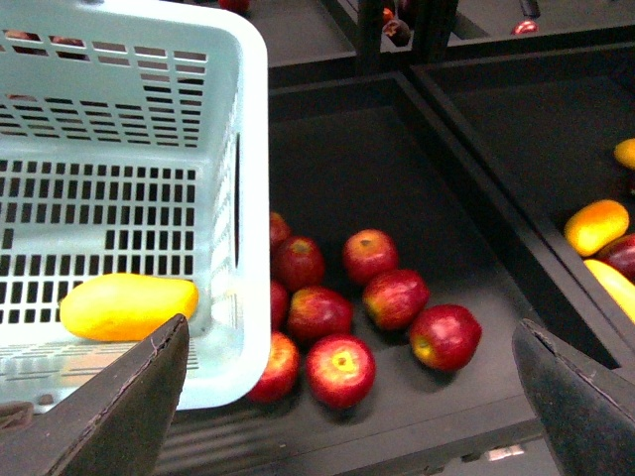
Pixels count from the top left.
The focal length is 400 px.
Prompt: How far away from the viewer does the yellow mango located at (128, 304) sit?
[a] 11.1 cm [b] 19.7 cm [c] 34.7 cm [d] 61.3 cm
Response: c

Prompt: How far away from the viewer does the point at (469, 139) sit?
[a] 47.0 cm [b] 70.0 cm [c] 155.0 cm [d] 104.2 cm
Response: b

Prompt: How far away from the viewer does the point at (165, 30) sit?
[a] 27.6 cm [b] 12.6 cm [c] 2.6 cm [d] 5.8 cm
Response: a

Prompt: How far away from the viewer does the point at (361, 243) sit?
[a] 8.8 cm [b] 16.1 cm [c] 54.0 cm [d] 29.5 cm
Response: c

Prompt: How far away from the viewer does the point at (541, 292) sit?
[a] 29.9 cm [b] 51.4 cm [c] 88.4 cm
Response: b

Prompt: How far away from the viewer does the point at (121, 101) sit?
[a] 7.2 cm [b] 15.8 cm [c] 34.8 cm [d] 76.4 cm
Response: c

